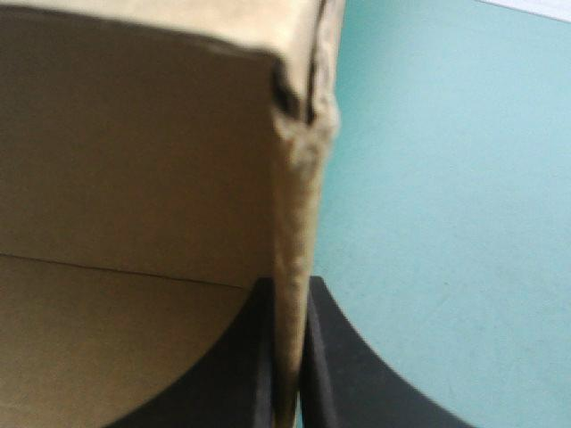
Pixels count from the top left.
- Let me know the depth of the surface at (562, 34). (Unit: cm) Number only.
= 38.6
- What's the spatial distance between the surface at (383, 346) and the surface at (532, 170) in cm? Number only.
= 16.1
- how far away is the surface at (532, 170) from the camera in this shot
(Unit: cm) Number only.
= 29.1
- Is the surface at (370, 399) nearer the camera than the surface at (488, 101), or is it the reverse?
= surface at (370, 399)
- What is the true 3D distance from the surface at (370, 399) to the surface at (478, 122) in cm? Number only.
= 29.0
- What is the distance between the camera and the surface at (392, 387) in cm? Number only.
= 7.1
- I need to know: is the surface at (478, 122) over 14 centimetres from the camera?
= yes
